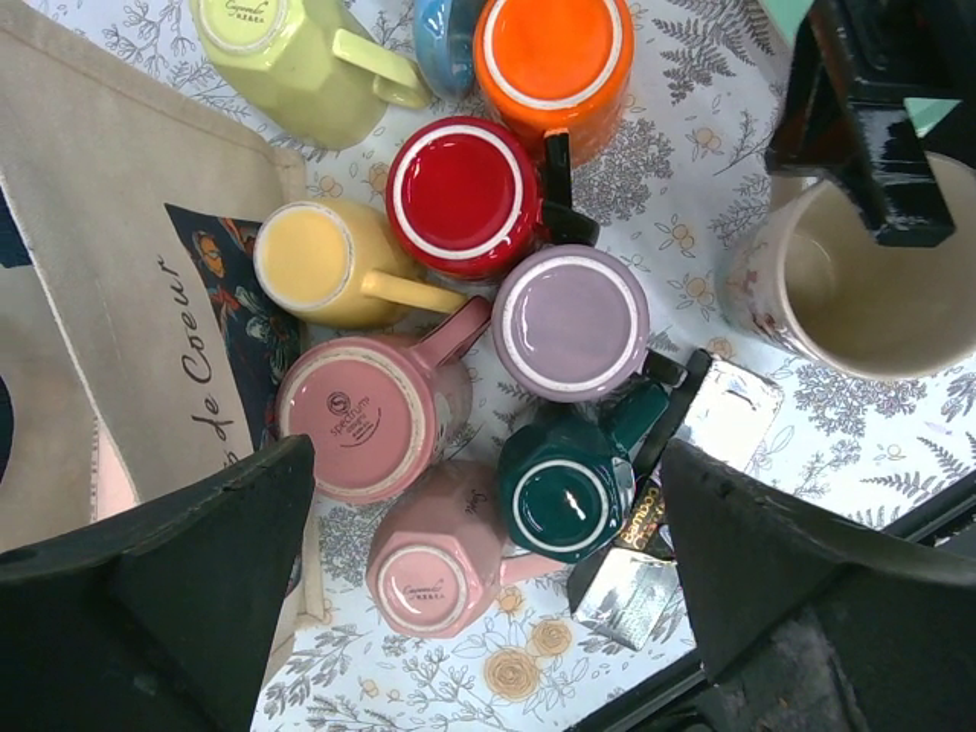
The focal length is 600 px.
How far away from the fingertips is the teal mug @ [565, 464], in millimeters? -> About 148 mm.
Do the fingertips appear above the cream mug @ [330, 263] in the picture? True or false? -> False.
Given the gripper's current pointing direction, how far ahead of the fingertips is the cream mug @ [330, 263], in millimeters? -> About 159 mm.
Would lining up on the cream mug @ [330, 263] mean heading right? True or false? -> False.
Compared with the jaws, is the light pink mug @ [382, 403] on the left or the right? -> Left.
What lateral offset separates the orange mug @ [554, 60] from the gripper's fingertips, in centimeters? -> 3.3 cm right.
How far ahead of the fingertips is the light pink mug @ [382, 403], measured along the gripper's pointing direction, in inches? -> About 3.9 in.
